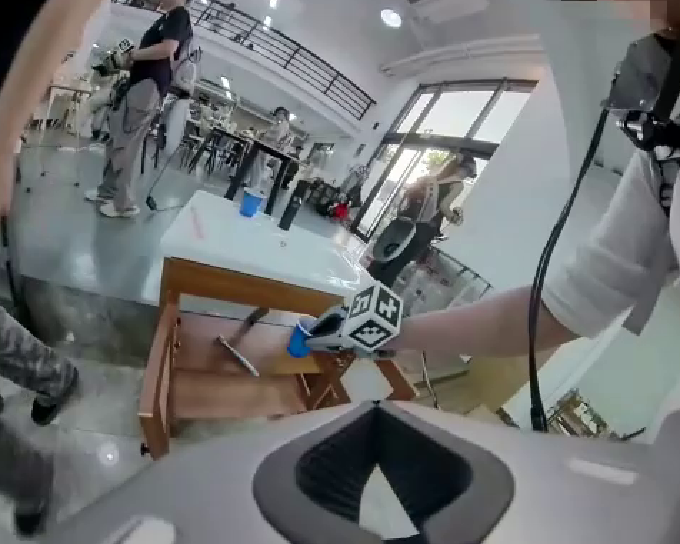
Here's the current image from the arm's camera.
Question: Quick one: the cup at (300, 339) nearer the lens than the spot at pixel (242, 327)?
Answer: Yes.

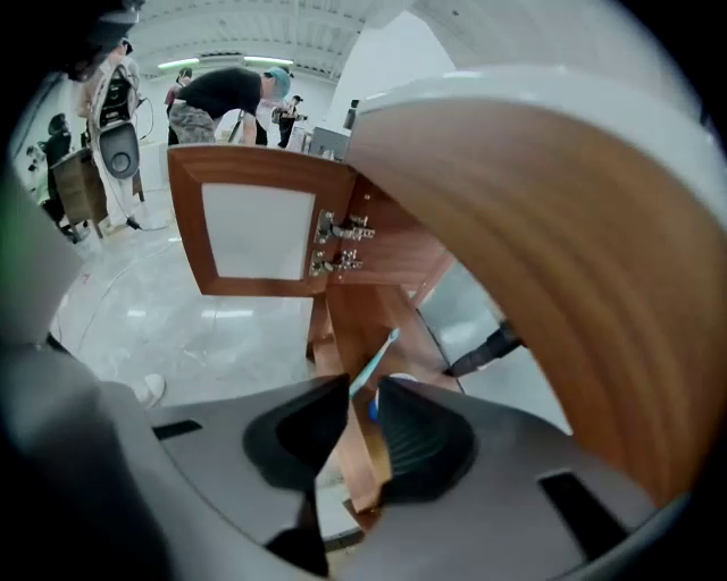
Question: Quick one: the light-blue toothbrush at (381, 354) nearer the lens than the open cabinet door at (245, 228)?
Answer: No.

